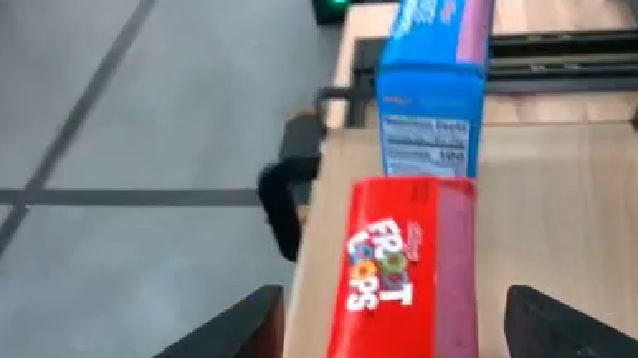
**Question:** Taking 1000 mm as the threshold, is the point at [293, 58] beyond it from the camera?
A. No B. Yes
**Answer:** B

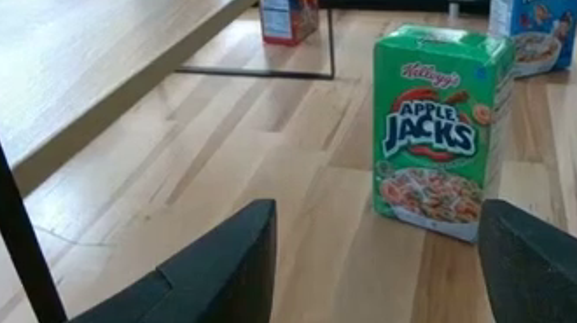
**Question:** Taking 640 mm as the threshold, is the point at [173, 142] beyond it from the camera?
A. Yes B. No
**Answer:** B

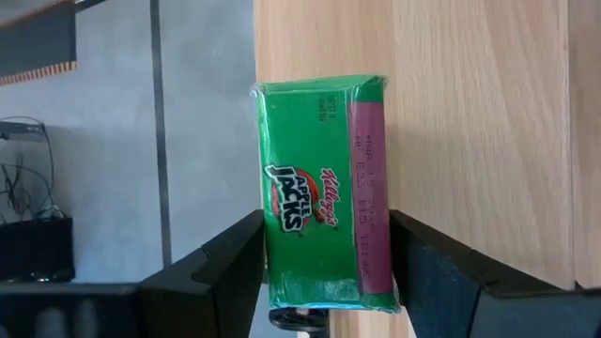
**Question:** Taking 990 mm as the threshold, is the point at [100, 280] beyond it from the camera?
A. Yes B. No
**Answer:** A

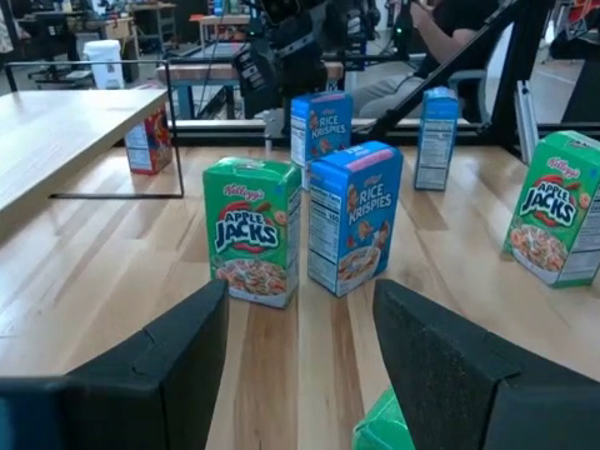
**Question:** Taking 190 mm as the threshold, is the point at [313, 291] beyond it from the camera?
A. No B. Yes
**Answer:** B

